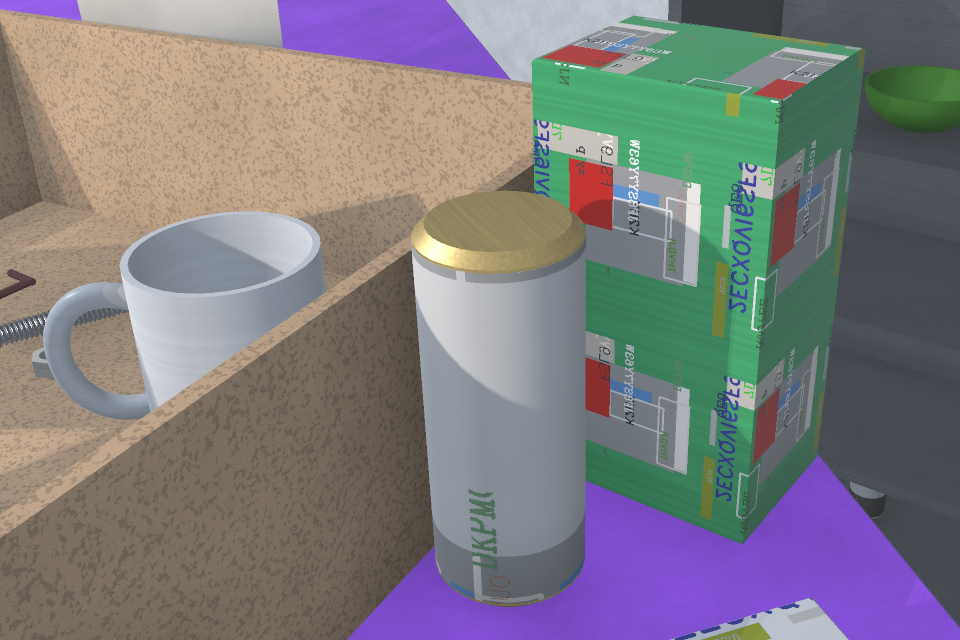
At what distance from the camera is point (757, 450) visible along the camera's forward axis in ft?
1.327

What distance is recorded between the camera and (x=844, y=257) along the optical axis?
1542 millimetres

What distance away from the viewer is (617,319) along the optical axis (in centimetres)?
41.2

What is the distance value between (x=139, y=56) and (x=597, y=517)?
36.5cm

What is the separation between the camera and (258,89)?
1.938 feet

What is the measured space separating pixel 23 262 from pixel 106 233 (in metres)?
0.051

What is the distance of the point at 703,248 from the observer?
1.236ft

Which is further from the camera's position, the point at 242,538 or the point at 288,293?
the point at 288,293

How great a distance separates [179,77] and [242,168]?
5.8cm

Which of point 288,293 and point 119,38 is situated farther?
point 119,38

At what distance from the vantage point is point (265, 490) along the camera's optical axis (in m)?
0.329

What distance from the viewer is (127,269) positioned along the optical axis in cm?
43.3

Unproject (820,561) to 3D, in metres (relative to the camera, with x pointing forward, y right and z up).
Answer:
(0.410, 0.120, -0.085)

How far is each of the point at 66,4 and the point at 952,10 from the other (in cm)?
104.6

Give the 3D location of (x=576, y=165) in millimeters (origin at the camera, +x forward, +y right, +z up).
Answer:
(395, 33, 52)

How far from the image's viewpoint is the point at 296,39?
1.043 meters

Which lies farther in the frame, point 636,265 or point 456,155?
point 456,155

